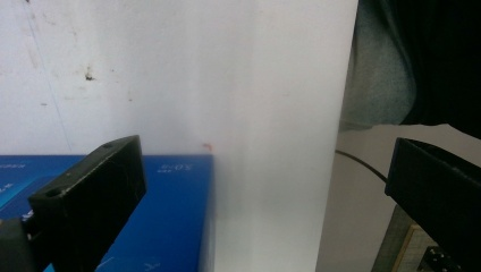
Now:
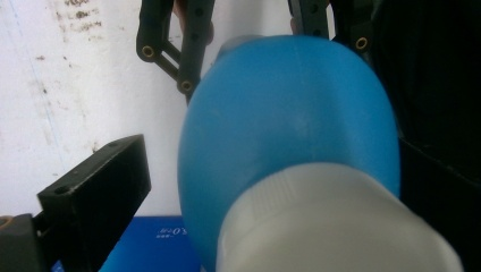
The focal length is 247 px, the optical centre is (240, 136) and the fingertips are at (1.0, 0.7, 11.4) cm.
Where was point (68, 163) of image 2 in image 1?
[58, 91]
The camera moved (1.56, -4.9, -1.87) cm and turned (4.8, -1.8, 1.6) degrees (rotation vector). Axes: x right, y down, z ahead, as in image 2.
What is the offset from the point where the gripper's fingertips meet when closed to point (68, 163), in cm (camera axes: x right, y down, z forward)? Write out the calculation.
Same point in image 1: (58, 91)
Lens distortion: small
Without the rotation = (58, 91) rotated by (-4.8, 1.8, -1.6) degrees = (71, 118)
Shift in y = 118 - 163 = -45 px
Pixels from centre = 118 - 136 = -18 px
Depth = (focal length * move down - pixels from centre * move ahead) / shift = (247 * (-4.9) - (-18) * (-1.87)) / (-45) = (-1210.3 - 33.66) / (-45) = -1243.96 / (-45) = 27.6 cm
Right of the camera ≈ -19.4 cm
Down from the camera ≈ 3.1 cm
From the fingertips = (right, down, depth) - fingertips = (-19.4, 3.1, 27.6) - (1.0, 0.7, 11.4) = (-20.4, 2.4, 16.2) cm
If I closed now, would that point be between the fingertips? no
